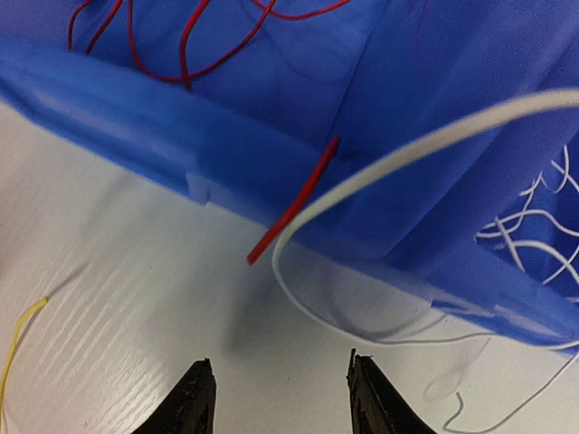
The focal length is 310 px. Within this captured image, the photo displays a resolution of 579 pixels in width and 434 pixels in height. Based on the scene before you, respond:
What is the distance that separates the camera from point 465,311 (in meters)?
0.08

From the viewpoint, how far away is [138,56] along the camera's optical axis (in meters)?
0.11

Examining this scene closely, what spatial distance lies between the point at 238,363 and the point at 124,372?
0.04 metres

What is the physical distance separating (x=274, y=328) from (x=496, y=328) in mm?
89

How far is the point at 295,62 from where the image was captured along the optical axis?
0.12 metres

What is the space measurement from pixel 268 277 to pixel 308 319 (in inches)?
0.87

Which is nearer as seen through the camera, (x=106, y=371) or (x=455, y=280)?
(x=455, y=280)

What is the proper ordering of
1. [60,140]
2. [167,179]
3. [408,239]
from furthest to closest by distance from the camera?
[60,140] > [167,179] > [408,239]

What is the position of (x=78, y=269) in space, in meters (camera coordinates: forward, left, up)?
(0.099, 0.077, -0.020)

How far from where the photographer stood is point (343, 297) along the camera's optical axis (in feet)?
0.38

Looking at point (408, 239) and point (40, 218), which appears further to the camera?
point (40, 218)

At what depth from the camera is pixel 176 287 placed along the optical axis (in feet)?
0.34

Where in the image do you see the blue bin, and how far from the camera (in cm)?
(226, 136), 5.7 cm

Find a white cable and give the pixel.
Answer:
(380,166)

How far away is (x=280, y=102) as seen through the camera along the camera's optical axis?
0.12 meters

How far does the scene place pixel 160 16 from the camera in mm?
116

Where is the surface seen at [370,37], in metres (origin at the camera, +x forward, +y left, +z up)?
(0.125, -0.041, 0.084)

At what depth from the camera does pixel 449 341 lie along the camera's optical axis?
0.400 feet

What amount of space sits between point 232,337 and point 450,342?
0.10 metres
